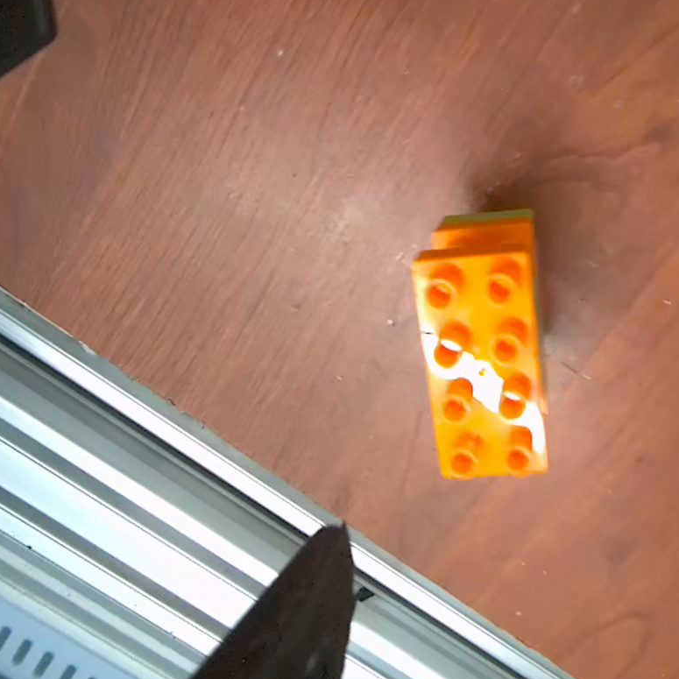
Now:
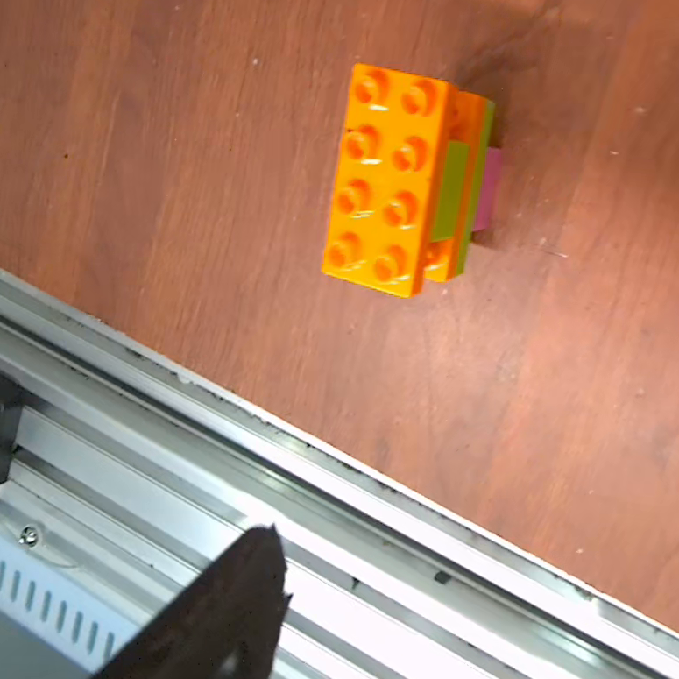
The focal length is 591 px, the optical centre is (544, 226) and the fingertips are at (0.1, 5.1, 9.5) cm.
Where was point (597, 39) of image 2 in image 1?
out of view
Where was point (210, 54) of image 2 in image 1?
[216, 19]
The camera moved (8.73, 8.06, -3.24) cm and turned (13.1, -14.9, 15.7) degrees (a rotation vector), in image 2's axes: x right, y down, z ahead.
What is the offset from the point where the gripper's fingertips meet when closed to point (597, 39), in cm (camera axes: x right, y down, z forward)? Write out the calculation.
Match in image 1: out of view, so can't triangulate
Depth by eye ≈ 22.7 cm
Right of the camera ≈ 2.1 cm
Down from the camera ≈ -6.7 cm
Offset = (right, down, depth) - fingertips = (2.1, -6.7, 22.7) - (0.1, 5.1, 9.5) = (2.0, -11.8, 13.2) cm
Between the fingers? no
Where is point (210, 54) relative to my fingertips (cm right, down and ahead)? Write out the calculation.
Match in image 1: (216, 19)
Lens distortion: small
With the camera's turn undone = (216, 19) rotated by (-13.1, 14.9, -15.7) degrees = (382, 237)
Shift in y = 237 - 54 = 183 px
Pixels from centre = 237 - 226 = 11 px
Depth = (focal length * move down - pixels from centre * move ahead) / shift = (591 * 8.06 - 11 * (-3.24)) / 183 = (4763.46 - (-35.64)) / 183 = 4799.1 / 183 = 26.2 cm
Right of the camera ≈ -14.8 cm
Down from the camera ≈ -7.1 cm
Offset = (right, down, depth) - fingertips = (-14.8, -7.1, 26.2) - (0.1, 5.1, 9.5) = (-14.9, -12.2, 16.7) cm
Between the fingers? no
